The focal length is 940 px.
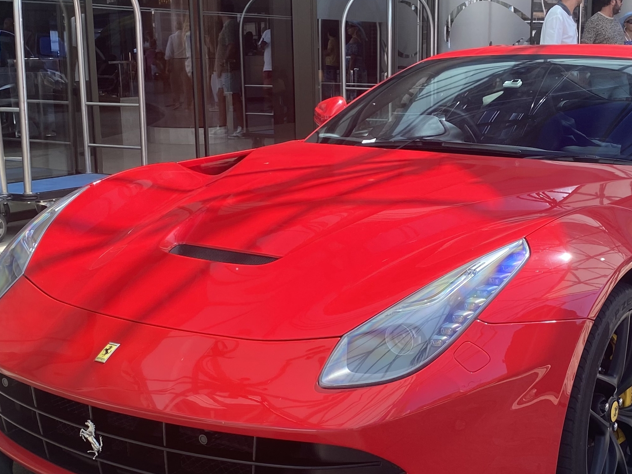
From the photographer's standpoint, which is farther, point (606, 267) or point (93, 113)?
point (93, 113)

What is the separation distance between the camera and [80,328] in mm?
2307

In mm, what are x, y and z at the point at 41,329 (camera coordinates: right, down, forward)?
(-672, 227, 2361)

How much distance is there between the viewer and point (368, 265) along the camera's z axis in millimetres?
2291

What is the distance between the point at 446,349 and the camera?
2028mm

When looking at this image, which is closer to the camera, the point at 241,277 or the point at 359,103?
the point at 241,277

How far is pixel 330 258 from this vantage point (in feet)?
7.72

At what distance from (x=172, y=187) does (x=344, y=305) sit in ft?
3.85

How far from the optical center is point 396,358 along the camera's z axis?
202cm

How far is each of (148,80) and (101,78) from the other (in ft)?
1.65

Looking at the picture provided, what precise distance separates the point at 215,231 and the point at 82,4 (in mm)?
5244

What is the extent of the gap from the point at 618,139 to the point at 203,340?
1725mm

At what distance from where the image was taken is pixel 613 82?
3.38 meters

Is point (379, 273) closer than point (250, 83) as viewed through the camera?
Yes

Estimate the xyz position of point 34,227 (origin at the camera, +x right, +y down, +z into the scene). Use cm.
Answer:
(-86, -3, 295)

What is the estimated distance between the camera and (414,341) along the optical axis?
2.05m

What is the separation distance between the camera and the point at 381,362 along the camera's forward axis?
2.02 m

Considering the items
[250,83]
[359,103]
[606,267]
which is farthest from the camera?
[250,83]

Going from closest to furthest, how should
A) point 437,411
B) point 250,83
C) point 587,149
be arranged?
point 437,411 → point 587,149 → point 250,83

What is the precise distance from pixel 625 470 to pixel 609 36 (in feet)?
19.8

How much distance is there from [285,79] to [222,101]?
3.17 feet

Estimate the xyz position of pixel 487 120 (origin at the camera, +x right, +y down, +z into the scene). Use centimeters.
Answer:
(62, -42, 338)

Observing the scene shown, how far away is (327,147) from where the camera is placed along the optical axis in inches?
139
